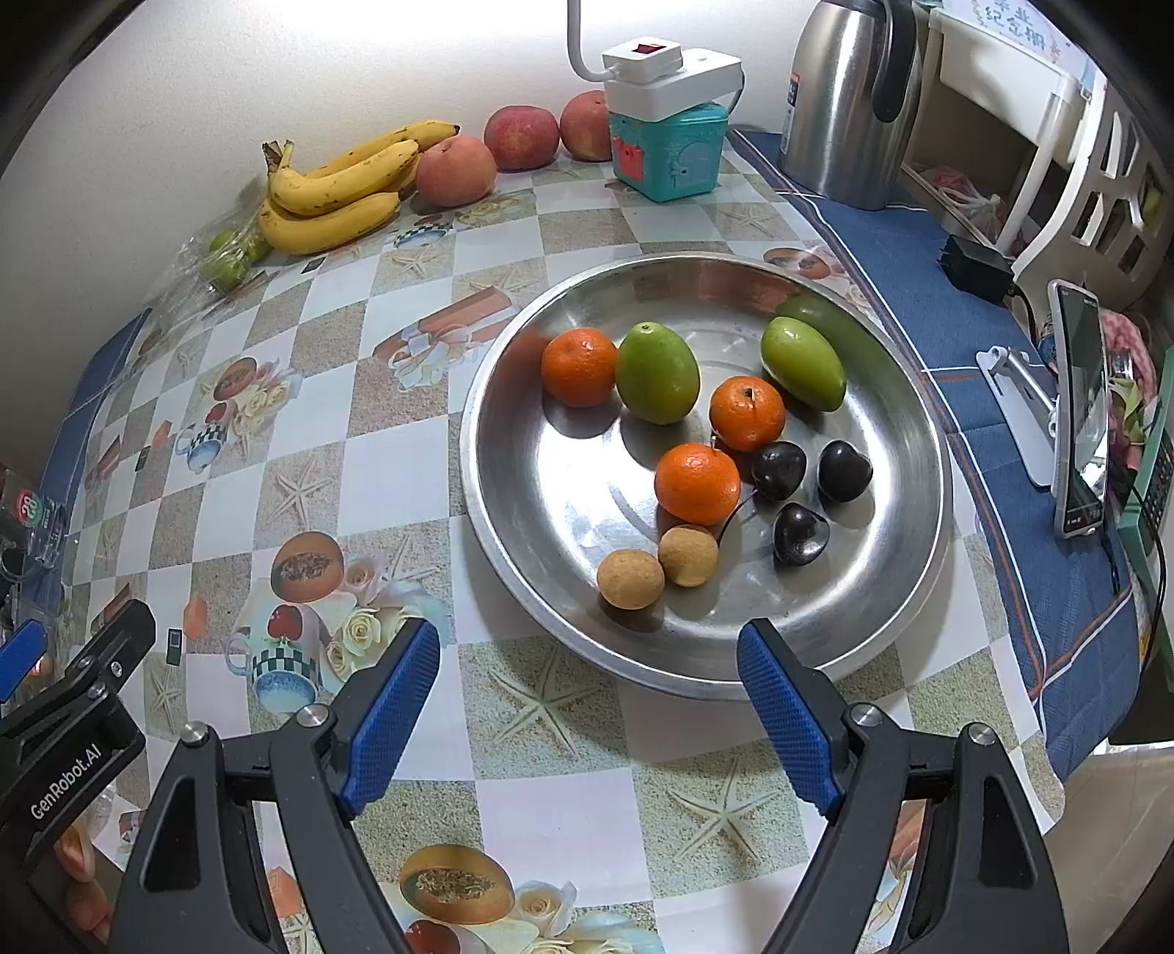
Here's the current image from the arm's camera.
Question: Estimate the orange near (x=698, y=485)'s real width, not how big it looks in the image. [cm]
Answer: Roughly 4 cm.

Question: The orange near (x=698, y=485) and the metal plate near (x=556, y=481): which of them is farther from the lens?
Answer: The metal plate.

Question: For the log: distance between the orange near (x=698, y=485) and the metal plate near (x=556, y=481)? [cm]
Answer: Roughly 7 cm.

